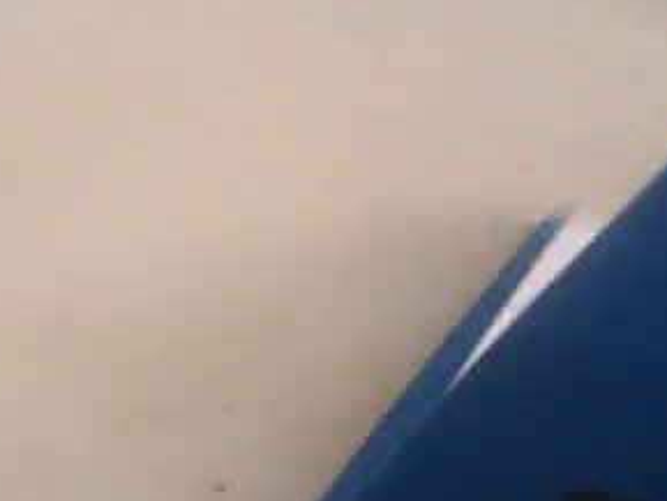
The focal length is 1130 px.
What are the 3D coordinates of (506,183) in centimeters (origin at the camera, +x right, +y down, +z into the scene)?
(4.3, -1.7, 29.4)

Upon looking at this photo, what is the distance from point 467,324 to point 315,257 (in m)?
0.038

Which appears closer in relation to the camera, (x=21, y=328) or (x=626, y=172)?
(x=21, y=328)

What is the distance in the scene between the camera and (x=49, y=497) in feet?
0.705

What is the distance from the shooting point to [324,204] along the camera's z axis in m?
0.273

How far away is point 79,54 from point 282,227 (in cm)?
6.6

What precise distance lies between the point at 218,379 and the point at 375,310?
4.3 centimetres

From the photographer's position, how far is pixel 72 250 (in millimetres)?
244

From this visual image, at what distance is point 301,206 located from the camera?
27.1 cm

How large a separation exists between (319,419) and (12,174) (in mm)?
87

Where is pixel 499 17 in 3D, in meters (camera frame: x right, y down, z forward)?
(0.045, -0.064, 0.327)

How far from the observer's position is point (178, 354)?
239 mm

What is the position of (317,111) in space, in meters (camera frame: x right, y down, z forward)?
(-0.004, -0.035, 0.288)

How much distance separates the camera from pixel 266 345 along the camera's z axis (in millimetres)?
247

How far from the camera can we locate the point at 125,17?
11.20 inches

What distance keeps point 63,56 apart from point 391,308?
0.325ft

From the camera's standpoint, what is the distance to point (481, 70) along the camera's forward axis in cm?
31.3

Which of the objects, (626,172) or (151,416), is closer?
(151,416)

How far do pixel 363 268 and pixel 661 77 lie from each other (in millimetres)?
119

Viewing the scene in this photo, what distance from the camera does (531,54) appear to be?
322 millimetres
